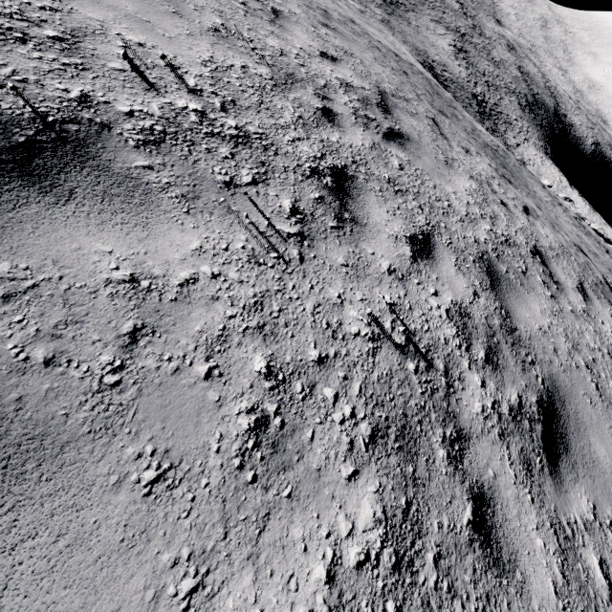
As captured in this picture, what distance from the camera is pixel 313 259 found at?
2.17 meters

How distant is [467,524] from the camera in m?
1.69

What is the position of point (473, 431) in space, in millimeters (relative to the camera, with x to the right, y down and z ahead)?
(1148, 860, 2094)

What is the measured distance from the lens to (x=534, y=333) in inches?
133

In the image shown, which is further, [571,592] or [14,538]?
[571,592]

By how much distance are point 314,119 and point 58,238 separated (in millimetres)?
2919

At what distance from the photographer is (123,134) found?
1.86 metres

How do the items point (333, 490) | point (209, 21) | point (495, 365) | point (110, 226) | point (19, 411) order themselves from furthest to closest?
point (209, 21) > point (495, 365) > point (110, 226) > point (333, 490) > point (19, 411)

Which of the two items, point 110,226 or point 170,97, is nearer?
point 110,226

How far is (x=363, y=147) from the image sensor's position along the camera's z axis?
366cm

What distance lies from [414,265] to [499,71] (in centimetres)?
9465

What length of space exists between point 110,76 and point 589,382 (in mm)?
5289

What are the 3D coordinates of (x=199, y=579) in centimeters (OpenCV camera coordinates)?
(-36, 93, 104)

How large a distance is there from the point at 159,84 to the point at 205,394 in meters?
2.33

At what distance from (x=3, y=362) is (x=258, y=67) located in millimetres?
3683

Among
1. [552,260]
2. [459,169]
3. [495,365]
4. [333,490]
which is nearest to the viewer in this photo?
[333,490]

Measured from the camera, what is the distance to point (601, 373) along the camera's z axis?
377 cm

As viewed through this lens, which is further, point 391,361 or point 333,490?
point 391,361

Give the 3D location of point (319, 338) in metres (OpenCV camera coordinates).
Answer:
(0.08, 0.20, 1.84)

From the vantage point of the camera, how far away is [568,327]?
4004mm

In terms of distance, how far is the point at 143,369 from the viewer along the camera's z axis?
128 cm

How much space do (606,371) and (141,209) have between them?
212 inches

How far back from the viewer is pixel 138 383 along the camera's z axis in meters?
1.24
